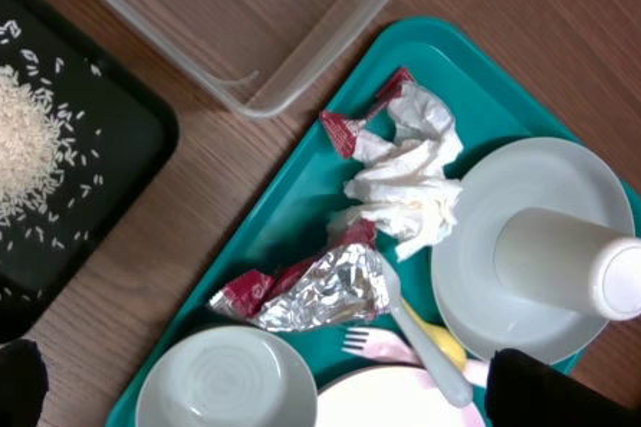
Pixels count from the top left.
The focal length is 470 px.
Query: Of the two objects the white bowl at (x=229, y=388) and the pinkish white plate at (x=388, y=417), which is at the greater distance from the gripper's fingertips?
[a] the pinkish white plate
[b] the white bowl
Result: a
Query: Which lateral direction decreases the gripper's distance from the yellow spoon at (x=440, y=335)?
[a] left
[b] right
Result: b
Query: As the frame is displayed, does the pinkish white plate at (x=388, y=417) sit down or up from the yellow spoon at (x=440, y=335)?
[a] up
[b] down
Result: b
